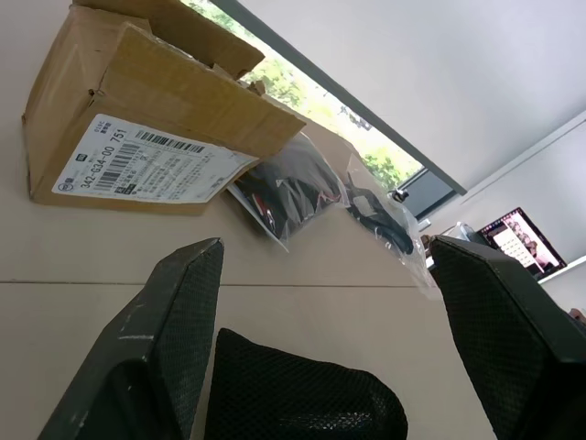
Q: Give the 3D distance separating the box at (138, 137) and the spot at (396, 248).
A: 20.6 in
Q: Of the spot at (276, 181) and the box at (138, 137), which one is farther from the camera?
A: The spot at (276, 181)
Q: Can you tell me whether the spot at (396, 248) or the spot at (183, 66) is closer to the camera?
A: The spot at (183, 66)
Q: Okay, the spot at (23, 164) versus the spot at (363, 203): which one's closer to the camera?
A: The spot at (23, 164)
Q: What depth does the camera see the spot at (234, 61) at?
A: 11.1 in
Q: If I'm looking through this camera, how far away is the spot at (495, 350)?
A: 2.8 in
Q: distance from the spot at (495, 350) to the spot at (363, 203)?
A: 22.6 in
